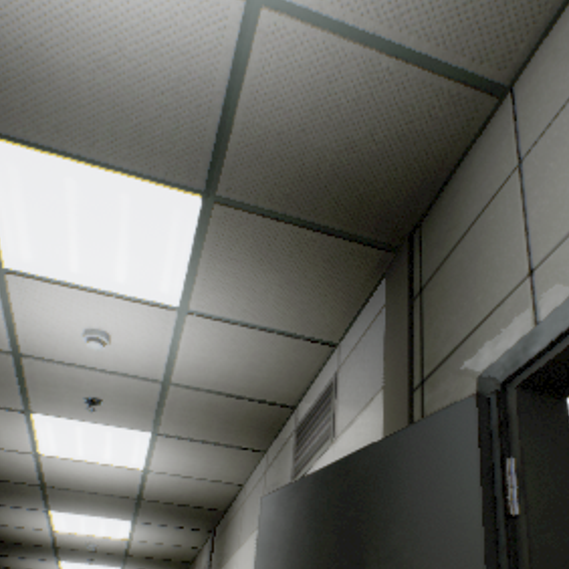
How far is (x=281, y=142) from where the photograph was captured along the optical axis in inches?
116

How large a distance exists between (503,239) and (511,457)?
83 centimetres

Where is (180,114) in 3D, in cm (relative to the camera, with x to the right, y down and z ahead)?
(-40, -66, 290)

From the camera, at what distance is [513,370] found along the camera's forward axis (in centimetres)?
198

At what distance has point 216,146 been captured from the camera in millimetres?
3027

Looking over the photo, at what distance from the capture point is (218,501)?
7047 millimetres

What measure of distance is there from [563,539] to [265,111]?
6.57 feet

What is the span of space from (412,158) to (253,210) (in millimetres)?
827

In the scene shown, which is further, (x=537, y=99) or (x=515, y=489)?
(x=537, y=99)

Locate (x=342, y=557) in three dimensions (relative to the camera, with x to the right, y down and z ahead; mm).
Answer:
(212, 1027, 2273)

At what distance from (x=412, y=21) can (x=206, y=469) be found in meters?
4.80

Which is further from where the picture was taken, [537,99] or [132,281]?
[132,281]

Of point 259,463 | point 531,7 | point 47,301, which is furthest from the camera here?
point 259,463

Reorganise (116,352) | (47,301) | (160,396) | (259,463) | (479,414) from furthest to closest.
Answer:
(259,463) > (160,396) > (116,352) > (47,301) > (479,414)

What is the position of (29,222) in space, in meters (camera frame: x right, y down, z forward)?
(-1.26, -0.26, 3.55)

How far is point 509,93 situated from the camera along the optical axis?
263 cm

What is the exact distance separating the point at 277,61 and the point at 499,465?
1700 mm

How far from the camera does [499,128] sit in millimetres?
2638

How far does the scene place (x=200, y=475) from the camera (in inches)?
251

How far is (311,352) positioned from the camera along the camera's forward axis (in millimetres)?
4287

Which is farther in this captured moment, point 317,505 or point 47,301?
point 47,301

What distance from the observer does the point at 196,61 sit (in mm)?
2699

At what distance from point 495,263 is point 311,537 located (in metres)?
1.30
